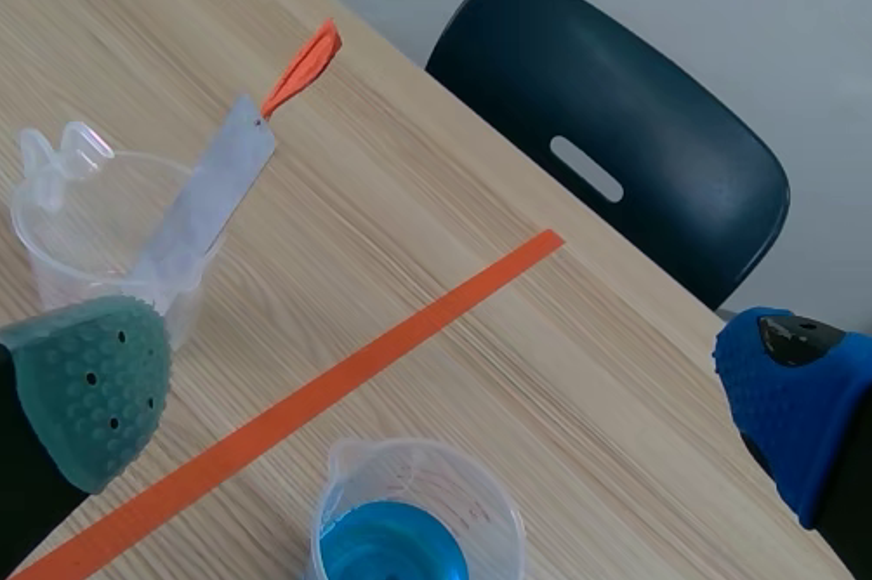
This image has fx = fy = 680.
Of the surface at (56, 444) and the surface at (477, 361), the surface at (56, 444) is higher.
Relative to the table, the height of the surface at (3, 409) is 28 cm.
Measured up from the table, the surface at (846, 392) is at 31 cm.
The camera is 36 cm above the table.
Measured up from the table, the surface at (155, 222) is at 5 cm.
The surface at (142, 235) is 3 cm above the table.
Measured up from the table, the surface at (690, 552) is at 0 cm.
